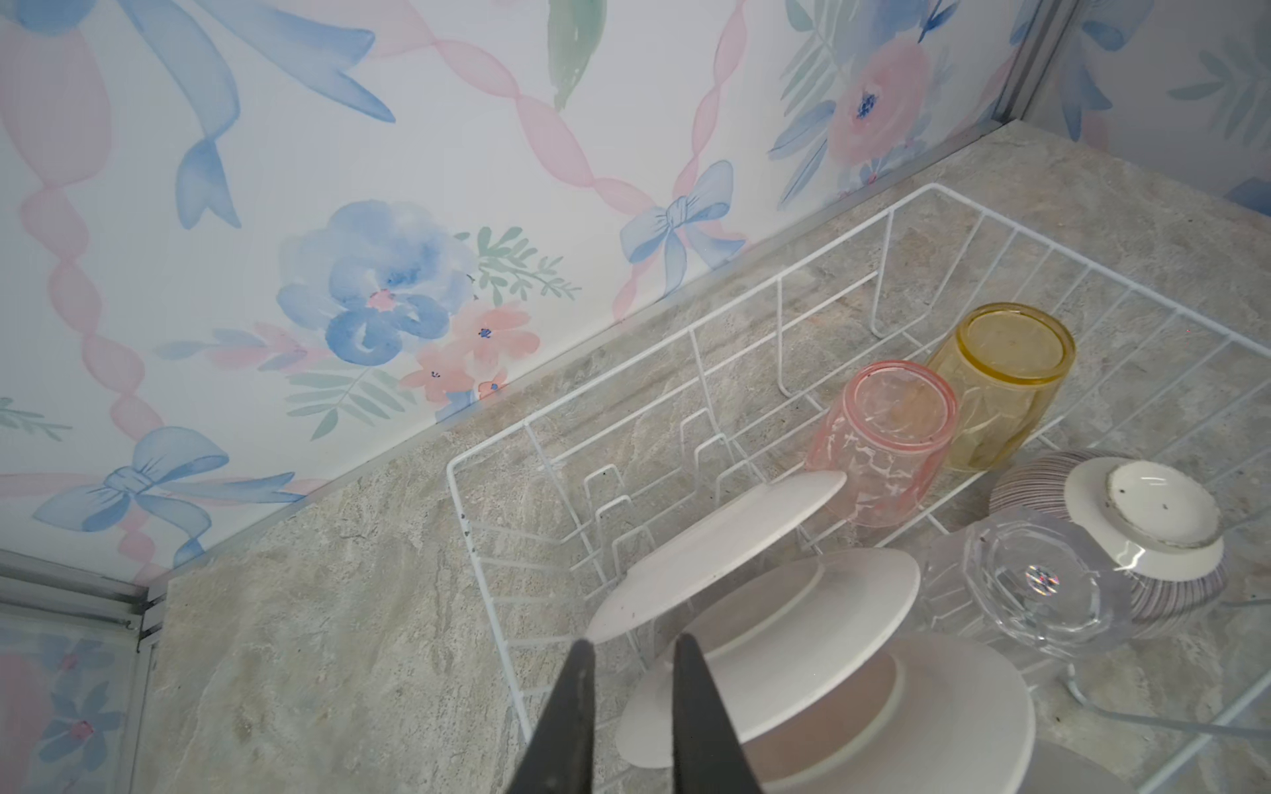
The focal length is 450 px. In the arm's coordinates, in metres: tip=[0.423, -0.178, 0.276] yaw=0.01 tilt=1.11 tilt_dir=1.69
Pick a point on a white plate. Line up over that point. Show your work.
White plate: pixel (743, 527)
Where the gripper would land: (701, 730)
Error right in the image ≈ 0.038 m
Error up in the image ≈ 0.068 m
Image right, in the arm's axes = (cos(yaw), sin(yaw)) = (cos(0.01), sin(0.01)) = (1.000, 0.010)
Image up, in the arm's axes = (-sin(yaw), cos(yaw)) = (-0.010, 1.000)
Move = error right * image right + error up * image up = 0.038 * (1.000, 0.010) + 0.068 * (-0.010, 1.000) = (0.037, 0.068) m
Goal = tip + move = (0.423, -0.178) + (0.037, 0.068) = (0.460, -0.110) m
Distance to move = sqrt(0.037^2 + 0.068^2) = 0.077 m
Already lined up (within 0.02 m)? 0.077 >= 0.02, so no
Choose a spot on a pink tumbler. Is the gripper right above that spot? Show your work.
Pink tumbler: pixel (884, 434)
Where the gripper would land: (701, 730)
Error right in the image ≈ 0.132 m
Error up in the image ≈ 0.133 m
Image right, in the arm's axes = (cos(yaw), sin(yaw)) = (cos(0.01), sin(0.01)) = (1.000, 0.010)
Image up, in the arm's axes = (-sin(yaw), cos(yaw)) = (-0.010, 1.000)
Move = error right * image right + error up * image up = 0.132 * (1.000, 0.010) + 0.133 * (-0.010, 1.000) = (0.131, 0.134) m
Goal = tip + move = (0.423, -0.178) + (0.131, 0.134) = (0.554, -0.044) m
Distance to move = sqrt(0.131^2 + 0.134^2) = 0.187 m
Lined up (within 0.02 m)? 0.187 >= 0.02, so no
